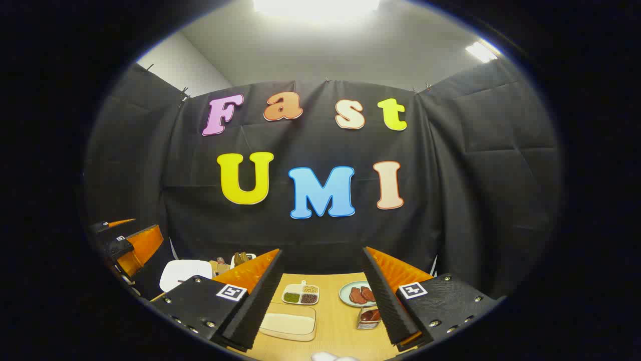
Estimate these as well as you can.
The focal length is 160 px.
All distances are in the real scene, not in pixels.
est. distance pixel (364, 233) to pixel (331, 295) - 43.0 cm
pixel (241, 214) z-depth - 79.4 cm
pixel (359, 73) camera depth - 170.3 cm
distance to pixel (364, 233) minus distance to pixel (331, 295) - 30.2 cm
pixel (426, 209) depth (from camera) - 84.8 cm
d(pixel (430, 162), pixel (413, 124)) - 33.3 cm
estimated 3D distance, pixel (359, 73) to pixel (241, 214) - 234.9 cm
